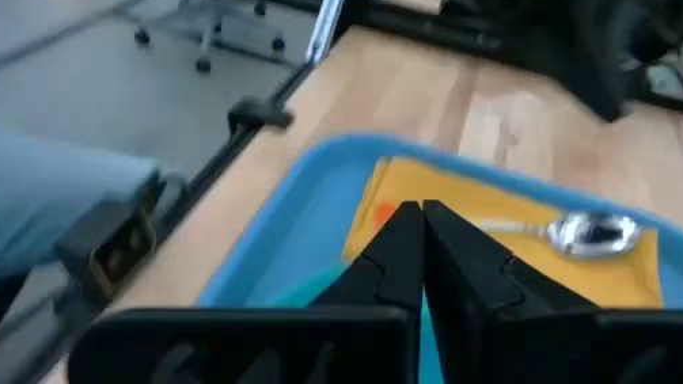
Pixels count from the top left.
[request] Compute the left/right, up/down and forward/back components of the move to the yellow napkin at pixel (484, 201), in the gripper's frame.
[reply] 8.1 cm to the right, then 12.1 cm down, then 23.2 cm forward.
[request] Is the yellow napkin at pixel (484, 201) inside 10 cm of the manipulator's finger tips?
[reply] No.
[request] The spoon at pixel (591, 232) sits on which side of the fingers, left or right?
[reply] Right.
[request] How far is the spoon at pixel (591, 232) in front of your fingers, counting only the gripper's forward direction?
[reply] About 20.0 cm.
